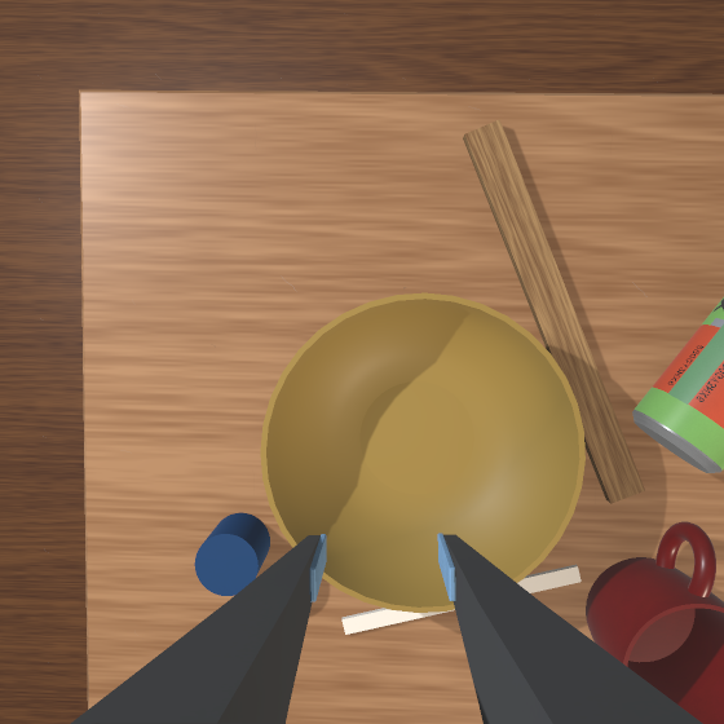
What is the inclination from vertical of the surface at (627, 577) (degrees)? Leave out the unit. 4
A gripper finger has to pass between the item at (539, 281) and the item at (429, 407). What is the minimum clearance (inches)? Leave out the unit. 1.0
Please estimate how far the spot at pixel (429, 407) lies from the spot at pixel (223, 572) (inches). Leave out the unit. 5.8
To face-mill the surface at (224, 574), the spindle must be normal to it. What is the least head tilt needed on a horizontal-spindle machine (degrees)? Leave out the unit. 90
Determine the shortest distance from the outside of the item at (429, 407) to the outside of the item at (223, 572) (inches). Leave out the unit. 1.0
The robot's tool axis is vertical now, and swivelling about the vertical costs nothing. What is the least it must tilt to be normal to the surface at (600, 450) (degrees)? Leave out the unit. 0
